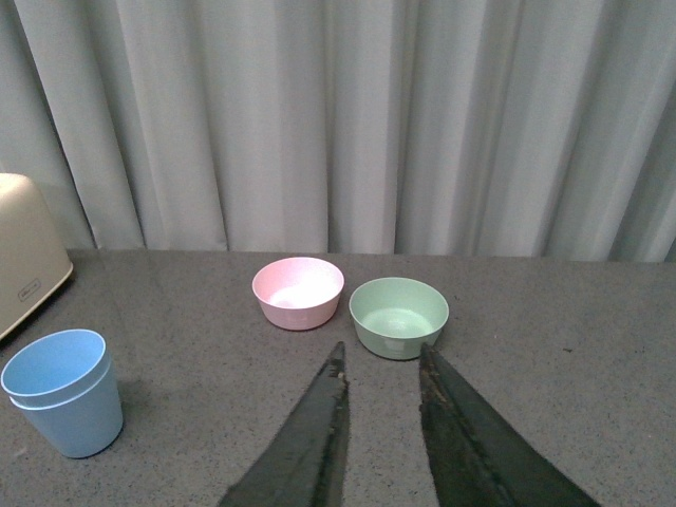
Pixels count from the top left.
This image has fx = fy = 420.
Would you say the point at (212,468) or the point at (281,225) is farther from the camera? point at (281,225)
How far is the point at (250,439) from me, looking through this camera in centimeters? Roughly is fine. 41
How far is the point at (186,248) from me, looking through this camera in centimeters? Roughly is fine. 73
the depth at the point at (604,314) in centimeters? Roughly is fine. 57
Tell me which of the point at (363,262) and the point at (33,371) is more distant from the lens. point at (363,262)
